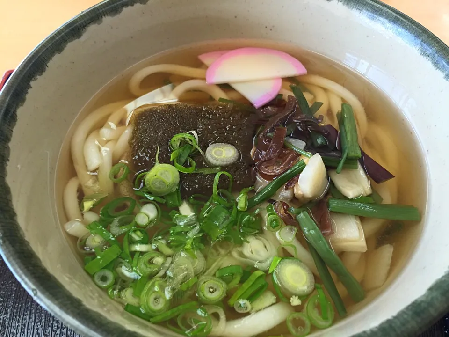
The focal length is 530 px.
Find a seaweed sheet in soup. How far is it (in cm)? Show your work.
Location: (207, 135)
Endpoints: (133, 132), (251, 147)
Apparent span = √((251 − 133)² + (147 − 132)²) = 119 px
Physical span ≈ 5.5 cm
Depth = focal length × physical span ÷ apparent span = 530 × 5.5 ÷ 119 = 24.5 cm
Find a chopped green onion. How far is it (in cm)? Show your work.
Location: (375, 210)
Endpoints: (328, 204), (420, 215)
Apparent span = √((420 − 328)² + (215 − 204)²) = 93 px
Physical span ≈ 3.8 cm
Depth = focal length × physical span ÷ apparent span = 530 × 3.8 ÷ 93 = 21.7 cm
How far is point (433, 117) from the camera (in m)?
0.231
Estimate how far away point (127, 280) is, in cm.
20.7
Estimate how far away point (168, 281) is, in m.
0.204
